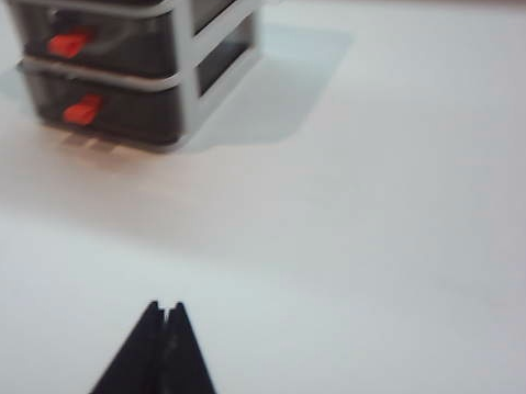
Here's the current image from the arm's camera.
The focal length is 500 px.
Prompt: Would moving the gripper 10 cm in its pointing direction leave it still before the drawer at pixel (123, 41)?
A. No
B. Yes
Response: B

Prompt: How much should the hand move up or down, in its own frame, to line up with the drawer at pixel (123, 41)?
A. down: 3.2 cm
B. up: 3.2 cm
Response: A

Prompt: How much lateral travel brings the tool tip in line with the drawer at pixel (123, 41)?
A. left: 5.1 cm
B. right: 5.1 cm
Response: A

